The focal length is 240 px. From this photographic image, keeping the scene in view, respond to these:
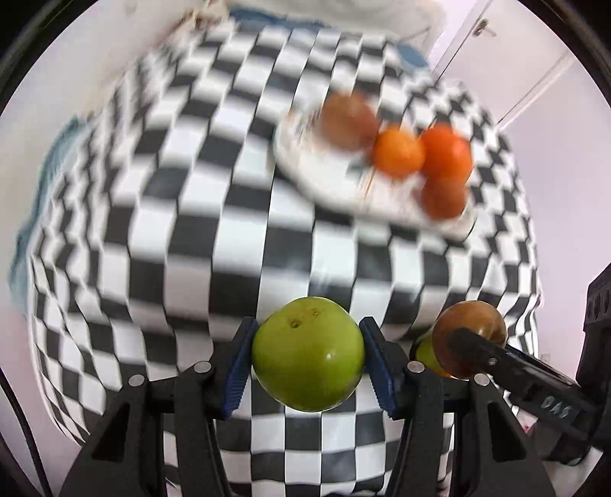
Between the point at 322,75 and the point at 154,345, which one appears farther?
the point at 322,75

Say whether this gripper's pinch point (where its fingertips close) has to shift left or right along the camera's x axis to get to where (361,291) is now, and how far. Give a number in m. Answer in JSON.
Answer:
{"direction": "right", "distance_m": 0.051}

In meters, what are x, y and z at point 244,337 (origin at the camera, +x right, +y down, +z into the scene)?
(-0.030, 0.036, 0.105)

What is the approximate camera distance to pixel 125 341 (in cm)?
18.8

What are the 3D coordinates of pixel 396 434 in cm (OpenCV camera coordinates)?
(10.9, 21.2, 21.4)

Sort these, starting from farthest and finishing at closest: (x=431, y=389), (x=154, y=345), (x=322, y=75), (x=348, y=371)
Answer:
(x=322, y=75) → (x=154, y=345) → (x=348, y=371) → (x=431, y=389)

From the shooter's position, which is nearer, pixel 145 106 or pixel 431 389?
pixel 431 389

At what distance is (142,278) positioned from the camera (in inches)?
6.90

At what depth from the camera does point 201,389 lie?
0.220 ft

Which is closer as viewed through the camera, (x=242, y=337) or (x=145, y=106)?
(x=242, y=337)

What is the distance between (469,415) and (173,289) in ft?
0.707

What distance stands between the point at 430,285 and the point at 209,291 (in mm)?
225

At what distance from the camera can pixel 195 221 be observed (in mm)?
188

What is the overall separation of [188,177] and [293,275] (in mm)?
135

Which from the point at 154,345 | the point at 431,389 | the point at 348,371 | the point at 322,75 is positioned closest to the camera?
the point at 431,389

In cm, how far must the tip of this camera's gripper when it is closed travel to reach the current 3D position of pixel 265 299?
7.3

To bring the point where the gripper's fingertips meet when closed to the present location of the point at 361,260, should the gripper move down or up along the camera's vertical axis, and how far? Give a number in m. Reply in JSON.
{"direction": "up", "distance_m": 0.035}

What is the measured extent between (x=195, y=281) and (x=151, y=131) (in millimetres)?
182

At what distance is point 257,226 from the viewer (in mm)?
205

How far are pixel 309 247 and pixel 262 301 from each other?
0.210 feet

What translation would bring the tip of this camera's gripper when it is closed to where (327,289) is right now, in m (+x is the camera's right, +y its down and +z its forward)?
(0.018, -0.009, 0.078)

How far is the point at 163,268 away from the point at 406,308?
0.238m

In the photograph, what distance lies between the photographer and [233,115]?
210mm

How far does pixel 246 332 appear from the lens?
109 millimetres

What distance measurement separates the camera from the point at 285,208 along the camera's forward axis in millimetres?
217

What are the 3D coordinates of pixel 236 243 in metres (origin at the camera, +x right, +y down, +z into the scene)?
(-0.060, -0.015, 0.196)

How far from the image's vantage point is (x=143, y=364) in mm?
192
